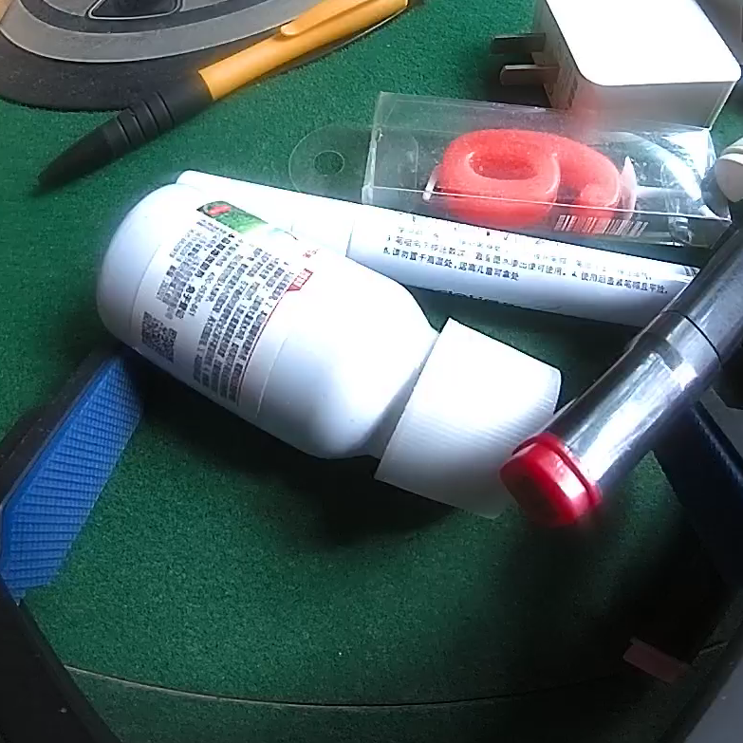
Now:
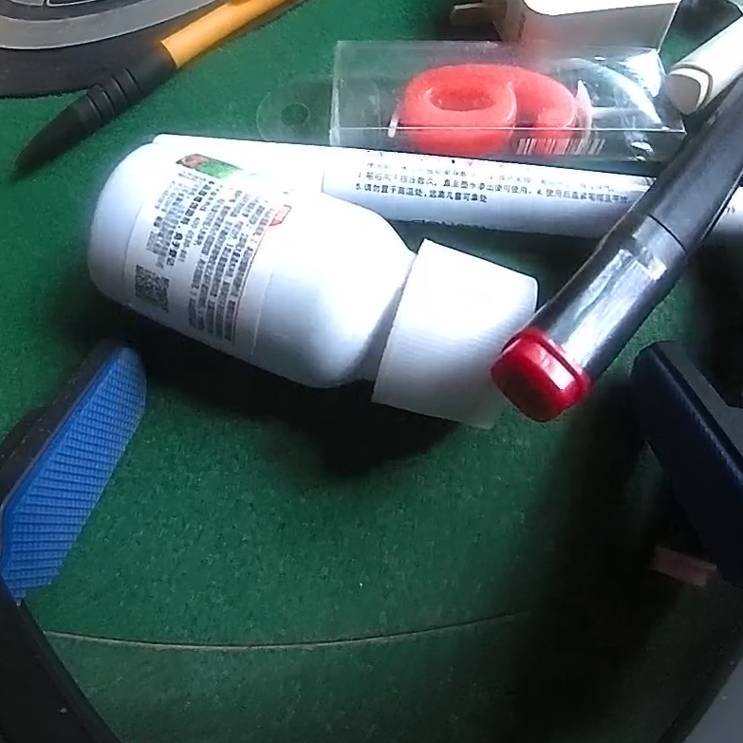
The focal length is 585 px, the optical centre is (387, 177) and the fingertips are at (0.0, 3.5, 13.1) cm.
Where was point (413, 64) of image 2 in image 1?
[456, 122]
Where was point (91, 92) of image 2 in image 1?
[122, 115]
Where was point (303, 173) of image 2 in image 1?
[330, 231]
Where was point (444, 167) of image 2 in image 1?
[478, 239]
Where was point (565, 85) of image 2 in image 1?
[611, 160]
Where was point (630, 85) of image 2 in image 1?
[678, 166]
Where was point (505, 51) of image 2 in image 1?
[553, 118]
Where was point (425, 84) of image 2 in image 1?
[467, 147]
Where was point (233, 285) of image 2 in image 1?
[242, 348]
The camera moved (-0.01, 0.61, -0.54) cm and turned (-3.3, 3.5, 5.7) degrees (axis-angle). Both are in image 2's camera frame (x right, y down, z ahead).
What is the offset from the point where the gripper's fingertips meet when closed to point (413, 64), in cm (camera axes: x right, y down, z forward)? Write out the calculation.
Same point in image 1: (456, 122)
Lens distortion: too large to triangulate
Depth by eye ≈ 13.8 cm
Right of the camera = (x - centre x) × depth / focal length = (413 - 387) × 13.8 / 585 = 0.6 cm
Down from the camera = (y - centre y) × depth / focal length = (64 - 177) × 13.8 / 585 = -2.7 cm
Offset = (right, down, depth) - fingertips = (0.6, -2.7, 13.8) - (0.0, 3.5, 13.1) = (0.6, -6.2, 0.7) cm
Between the fingers? no
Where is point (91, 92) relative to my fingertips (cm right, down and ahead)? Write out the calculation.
Same point in image 1: (122, 115)
Lens distortion: too large to triangulate
Depth by eye ≈ 14.1 cm
Right of the camera ≈ -7.9 cm
Down from the camera ≈ -2.3 cm
Offset = (right, down, depth) - fingertips = (-7.9, -2.3, 14.1) - (0.0, 3.5, 13.1) = (-7.9, -5.8, 1.0) cm
Between the fingers? no
